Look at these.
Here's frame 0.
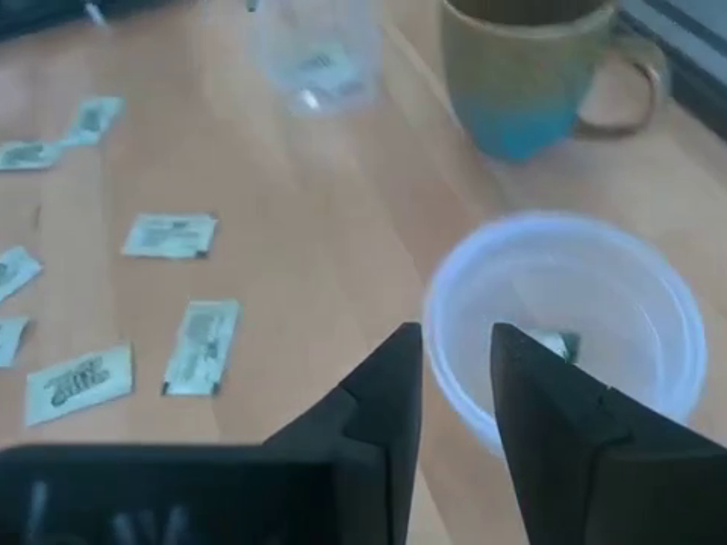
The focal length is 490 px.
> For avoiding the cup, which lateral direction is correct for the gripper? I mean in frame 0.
left
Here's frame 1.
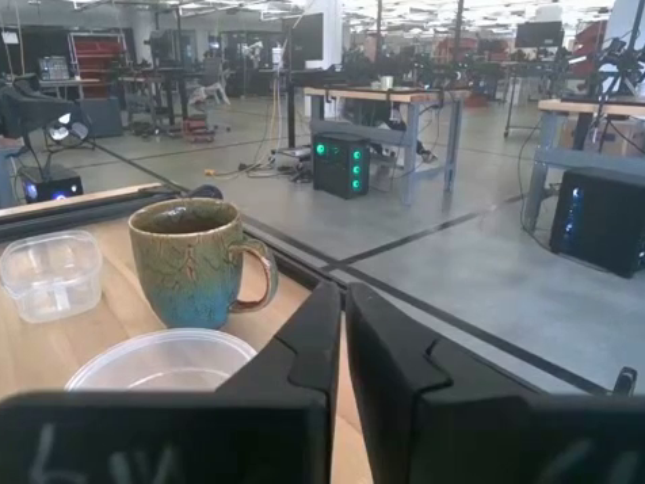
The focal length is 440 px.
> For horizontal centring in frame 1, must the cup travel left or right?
right
